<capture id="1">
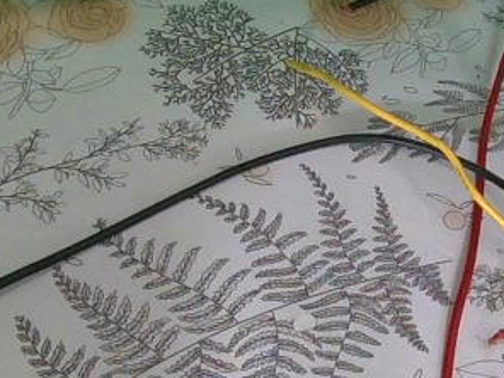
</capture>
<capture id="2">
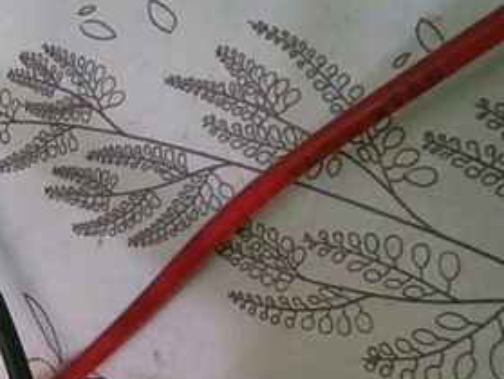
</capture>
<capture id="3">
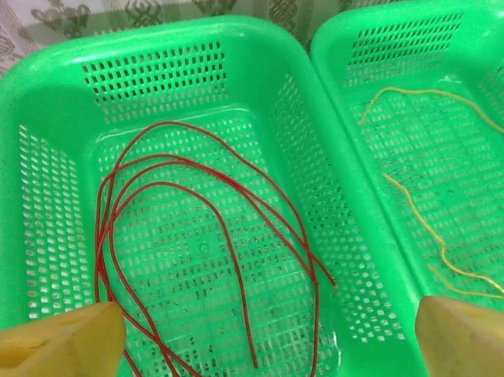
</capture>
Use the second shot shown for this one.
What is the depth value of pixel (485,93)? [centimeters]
8.3 centimeters
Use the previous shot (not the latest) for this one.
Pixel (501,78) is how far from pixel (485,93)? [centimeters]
0.2 centimeters
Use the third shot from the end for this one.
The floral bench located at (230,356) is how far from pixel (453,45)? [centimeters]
16.0 centimeters
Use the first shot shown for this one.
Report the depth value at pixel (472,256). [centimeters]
22.4 centimeters
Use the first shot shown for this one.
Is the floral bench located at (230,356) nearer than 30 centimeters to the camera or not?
yes
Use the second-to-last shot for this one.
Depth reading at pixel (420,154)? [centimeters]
8.6 centimeters
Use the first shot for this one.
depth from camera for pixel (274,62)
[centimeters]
26.1 centimeters
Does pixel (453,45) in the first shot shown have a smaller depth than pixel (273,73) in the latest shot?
yes
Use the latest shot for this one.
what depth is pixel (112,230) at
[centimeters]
31.6 centimeters
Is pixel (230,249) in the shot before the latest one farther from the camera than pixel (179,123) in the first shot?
no
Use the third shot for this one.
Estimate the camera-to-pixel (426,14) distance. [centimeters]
34.4 centimeters
